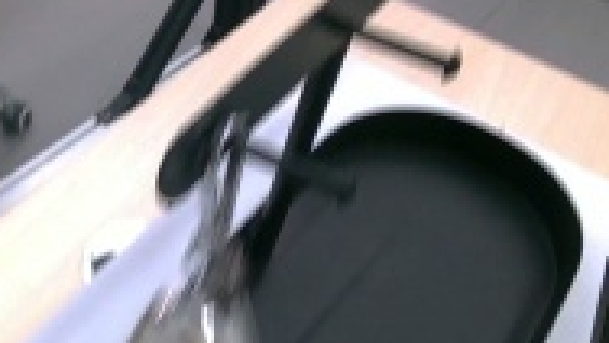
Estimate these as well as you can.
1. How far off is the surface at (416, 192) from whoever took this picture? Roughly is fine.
Roughly 45 centimeters.
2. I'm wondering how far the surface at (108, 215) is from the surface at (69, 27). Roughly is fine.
About 123 centimeters apart.
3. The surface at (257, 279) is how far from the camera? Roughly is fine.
The depth is 38 centimeters.
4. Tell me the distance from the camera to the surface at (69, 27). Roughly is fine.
The surface at (69, 27) sits about 153 centimeters away.
